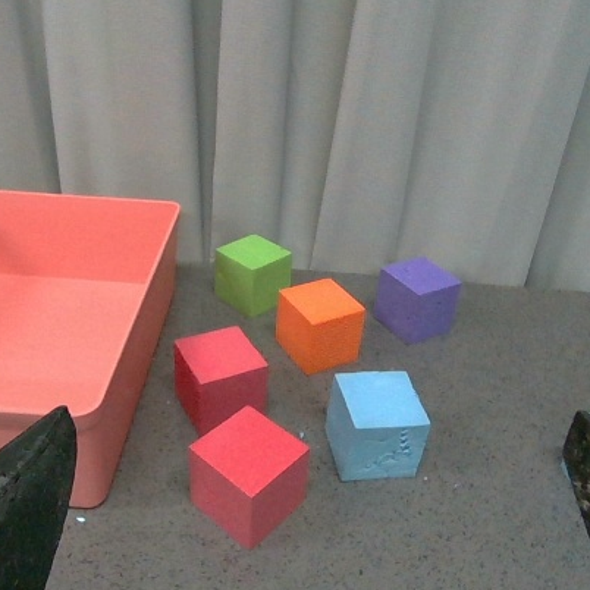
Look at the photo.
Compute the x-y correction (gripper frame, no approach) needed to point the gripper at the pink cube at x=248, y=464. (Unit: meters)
0.019 meters to the left, 0.206 meters down
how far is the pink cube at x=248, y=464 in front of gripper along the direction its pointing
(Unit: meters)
0.207 meters
